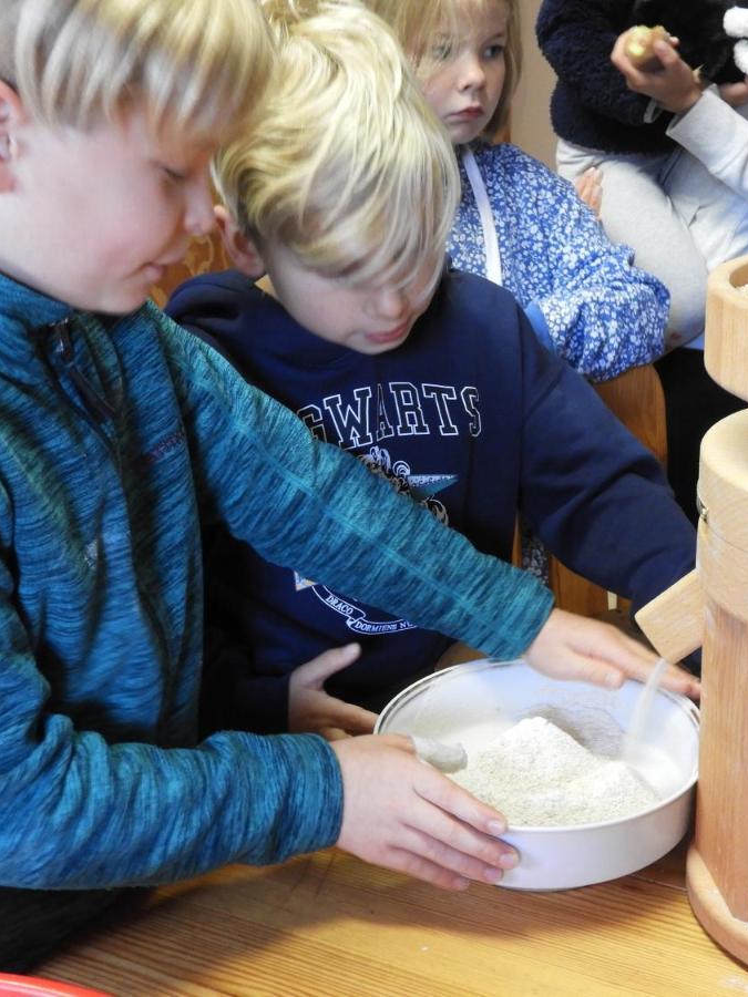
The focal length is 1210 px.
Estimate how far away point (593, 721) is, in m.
0.891
